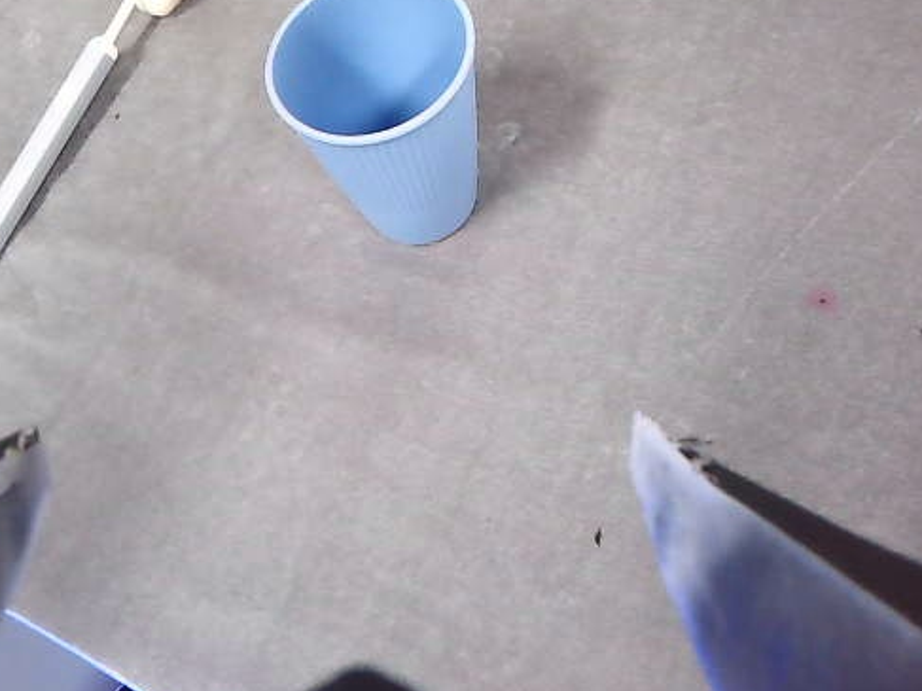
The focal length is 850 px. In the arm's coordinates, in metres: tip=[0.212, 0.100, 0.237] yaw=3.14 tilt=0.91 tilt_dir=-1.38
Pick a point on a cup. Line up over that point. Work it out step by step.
Cup: at (373, 57)
Going straight down, the gripper lands at: (480, 643)
Error right in the picture ≈ -0.021 m
Error up in the picture ≈ 0.223 m
Picture right, in the arm's axes = (cos(yaw), sin(yaw)) = (cos(3.14), sin(3.14)) = (-1.000, 0.002)
Picture up, in the arm's axes = (-sin(yaw), cos(yaw)) = (-0.002, -1.000)
Move = error right · picture right + error up · picture up = -0.021 · (-1.000, 0.002) + 0.223 · (-0.002, -1.000) = (0.021, -0.223) m
New position = tip + move = (0.212, 0.100) + (0.021, -0.223) = (0.233, -0.123) m
Distance to move = √(0.021² + (-0.223)²) = 0.224 m
Lined up already (within 0.02 m)? 0.224 ≥ 0.02, so no
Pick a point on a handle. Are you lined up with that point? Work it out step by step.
Handle: at (99, 53)
Going straight down, the gripper lands at: (480, 643)
Error right in the picture ≈ -0.194 m
Error up in the picture ≈ 0.316 m
Picture right, in the arm's axes = (cos(yaw), sin(yaw)) = (cos(3.14), sin(3.14)) = (-1.000, 0.002)
Picture up, in the arm's axes = (-sin(yaw), cos(yaw)) = (-0.002, -1.000)
Move = error right · picture right + error up · picture up = -0.194 · (-1.000, 0.002) + 0.316 · (-0.002, -1.000) = (0.193, -0.316) m
New position = tip + move = (0.212, 0.100) + (0.193, -0.316) = (0.405, -0.216) m
Distance to move = √(0.193² + (-0.316)²) = 0.370 m
Lined up (within 0.02 m)? 0.370 ≥ 0.02, so no
